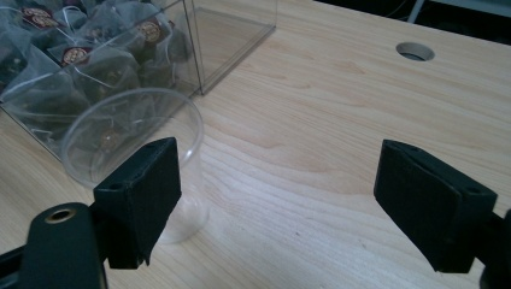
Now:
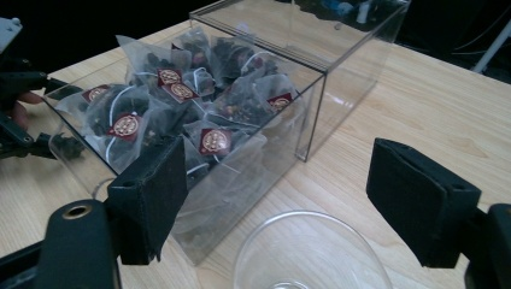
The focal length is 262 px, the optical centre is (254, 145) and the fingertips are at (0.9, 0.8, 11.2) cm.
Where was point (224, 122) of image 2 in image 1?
[90, 44]
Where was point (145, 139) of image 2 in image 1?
[11, 66]
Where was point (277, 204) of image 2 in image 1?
[176, 132]
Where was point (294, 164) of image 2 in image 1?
[191, 97]
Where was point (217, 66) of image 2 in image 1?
[91, 6]
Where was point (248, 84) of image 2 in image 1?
[108, 8]
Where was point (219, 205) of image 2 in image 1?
[95, 118]
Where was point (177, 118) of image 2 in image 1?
[42, 45]
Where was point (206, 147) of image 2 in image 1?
[66, 61]
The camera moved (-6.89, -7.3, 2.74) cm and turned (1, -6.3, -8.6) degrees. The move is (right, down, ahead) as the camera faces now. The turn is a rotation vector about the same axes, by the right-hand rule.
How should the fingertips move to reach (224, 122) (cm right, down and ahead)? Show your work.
Match in image 1: (90, 44)
Lens distortion: small
With the camera's turn undone = (90, 44) rotated by (-1, 6.3, 8.6) degrees = (144, 35)
Shift in y = 35 - 122 = -87 px
Pixels from centre = 35 - 145 = -110 px
Depth = (focal length * move down - pixels from centre * move ahead) / shift = (262 * (-7.3) - (-110) * 2.74) / (-87) = (-1912.6 - (-301.4)) / (-87) = -1611.2 / (-87) = 18.5 cm
Right of the camera = (x - centre x) * depth / focal length = (224 - 254) * 18.5 / 262 = -2.1 cm
Down from the camera = (y - centre y) * depth / focal length = (122 - 145) * 18.5 / 262 = -1.6 cm
From the fingertips = (right, down, depth) - fingertips = (-2.1, -1.6, 18.5) - (0.9, 0.8, 11.2) = (-3.0, -2.4, 7.3) cm
Between the fingers? no
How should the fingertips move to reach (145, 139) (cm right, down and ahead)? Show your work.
Match in image 1: (11, 66)
Lens distortion: small
With the camera's turn undone = (11, 66) rotated by (-1, 6.3, 8.6) degrees = (73, 47)
Shift in y = 47 - 139 = -92 px
Pixels from centre = 47 - 145 = -98 px
Depth = (focal length * move down - pixels from centre * move ahead) / shift = (262 * (-7.3) - (-98) * 2.74) / (-92) = (-1912.6 - (-268.52)) / (-92) = -1644.08 / (-92) = 17.9 cm
Right of the camera = (x - centre x) * depth / focal length = (145 - 254) * 17.9 / 262 = -7.4 cm
Down from the camera = (y - centre y) * depth / focal length = (139 - 145) * 17.9 / 262 = -0.4 cm
From the fingertips = (right, down, depth) - fingertips = (-7.4, -0.4, 17.9) - (0.9, 0.8, 11.2) = (-8.3, -1.2, 6.7) cm
Between the fingers? no
